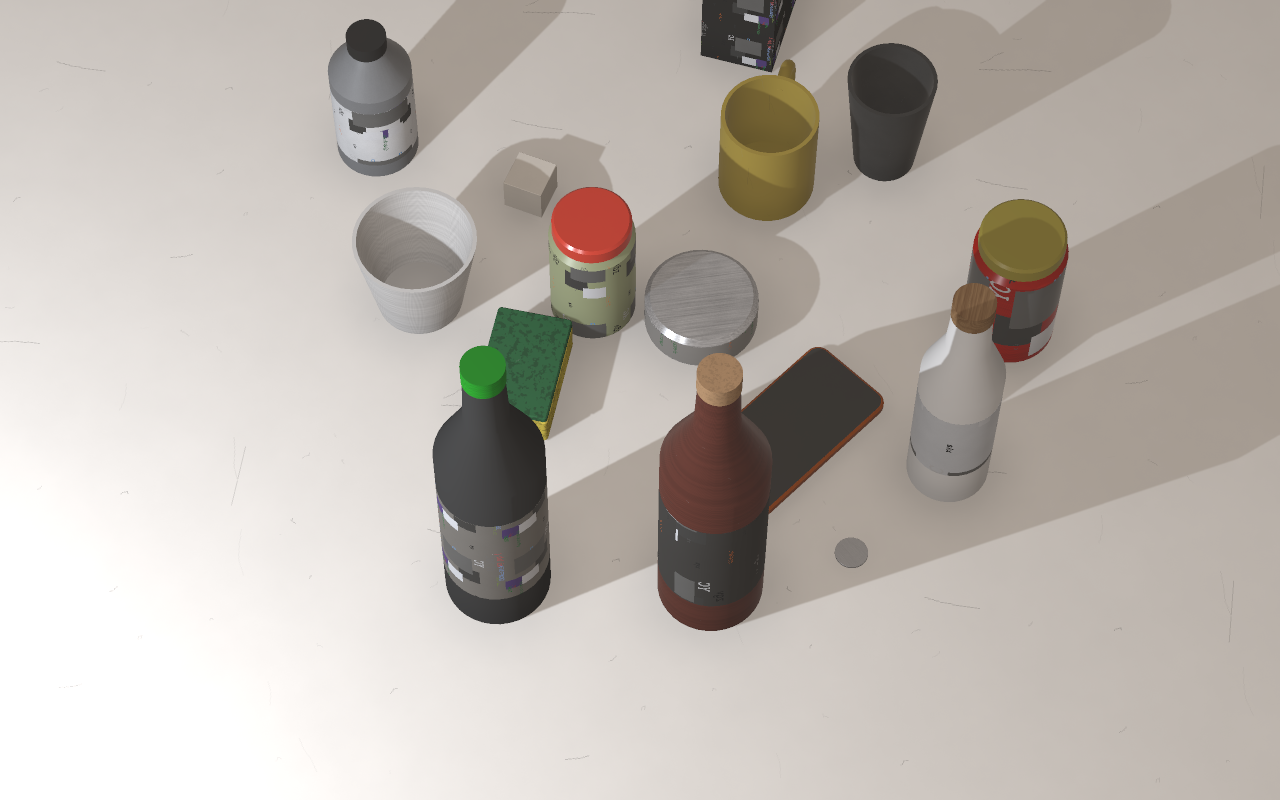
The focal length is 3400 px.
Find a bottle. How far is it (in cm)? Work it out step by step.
Pixel: (958, 401)
Opposite edges: (918, 384), (1001, 400)
Size in the image = √((1001 - 918)² + (400 - 384)²) = 85 px
Real size ≈ 5.9 cm
Depth = focal length × real size / size in the image = 3400 × 5.9 / 85 = 236.0 cm
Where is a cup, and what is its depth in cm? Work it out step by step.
Pixel: (416, 256)
Opposite edges: (391, 191), (452, 320)
Size in the image = √((452 - 391)² + (320 - 191)²) = 143 px
Real size ≈ 10.6 cm
Depth = focal length × real size / size in the image = 3400 × 10.6 / 143 = 252.0 cm
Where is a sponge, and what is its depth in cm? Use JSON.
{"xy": [533, 361], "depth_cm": 249.7}
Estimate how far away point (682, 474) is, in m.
2.26
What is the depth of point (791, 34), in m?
2.69
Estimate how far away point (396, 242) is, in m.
2.55
